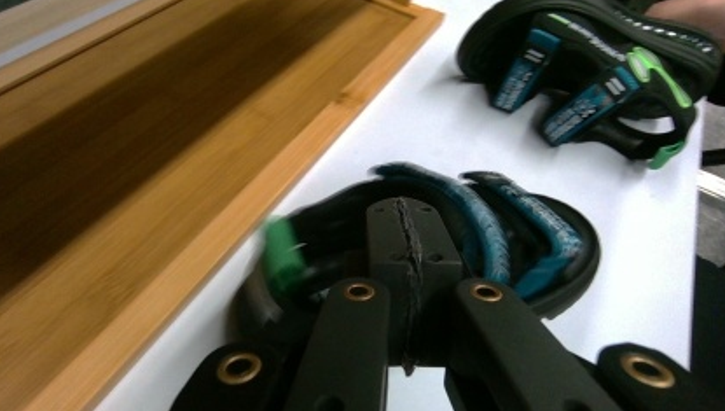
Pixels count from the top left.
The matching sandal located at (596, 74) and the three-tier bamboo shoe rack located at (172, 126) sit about 11.5in from each other.
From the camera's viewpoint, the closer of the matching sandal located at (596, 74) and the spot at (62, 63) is the matching sandal located at (596, 74).
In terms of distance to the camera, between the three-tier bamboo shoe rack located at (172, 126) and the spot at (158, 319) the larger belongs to the three-tier bamboo shoe rack located at (172, 126).
